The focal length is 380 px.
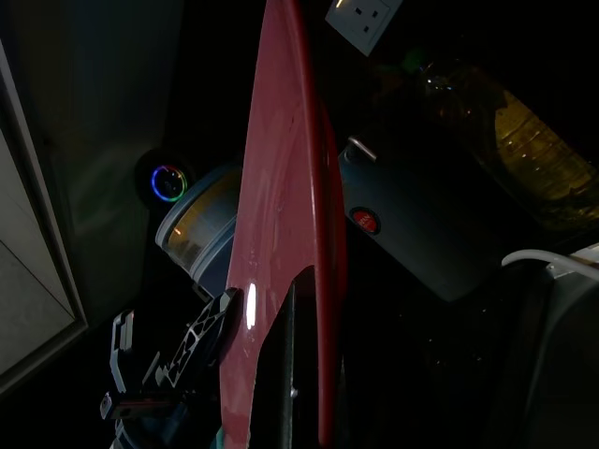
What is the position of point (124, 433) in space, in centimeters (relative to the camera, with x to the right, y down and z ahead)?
(-11.2, 13.5, 23.8)

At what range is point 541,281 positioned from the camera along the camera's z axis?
1.336 ft

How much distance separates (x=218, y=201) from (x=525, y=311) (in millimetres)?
471

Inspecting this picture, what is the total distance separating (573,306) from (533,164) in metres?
0.151

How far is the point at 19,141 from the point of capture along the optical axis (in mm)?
588

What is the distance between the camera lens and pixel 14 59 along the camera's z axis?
481mm

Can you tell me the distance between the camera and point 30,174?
66.5 centimetres

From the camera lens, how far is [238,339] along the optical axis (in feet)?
0.781

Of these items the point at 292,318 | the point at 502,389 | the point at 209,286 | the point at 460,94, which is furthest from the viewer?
the point at 209,286

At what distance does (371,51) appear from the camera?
0.500 m

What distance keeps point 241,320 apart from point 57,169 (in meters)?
0.628

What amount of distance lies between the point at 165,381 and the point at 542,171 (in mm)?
416

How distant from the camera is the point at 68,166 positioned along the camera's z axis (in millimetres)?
709

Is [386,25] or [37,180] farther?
[37,180]

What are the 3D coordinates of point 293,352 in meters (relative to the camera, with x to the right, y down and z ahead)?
(-0.002, 0.025, 0.070)

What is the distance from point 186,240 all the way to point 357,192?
1.113ft

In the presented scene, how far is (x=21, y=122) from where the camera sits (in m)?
0.550

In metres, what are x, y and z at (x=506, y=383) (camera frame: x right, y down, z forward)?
(0.176, 0.141, 0.325)

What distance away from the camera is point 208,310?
258mm

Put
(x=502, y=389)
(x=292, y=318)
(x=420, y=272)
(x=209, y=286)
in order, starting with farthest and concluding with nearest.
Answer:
(x=209, y=286), (x=420, y=272), (x=502, y=389), (x=292, y=318)

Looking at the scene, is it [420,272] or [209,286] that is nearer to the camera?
[420,272]

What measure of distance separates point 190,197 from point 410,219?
1.244 feet

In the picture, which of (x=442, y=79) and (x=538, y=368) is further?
(x=442, y=79)
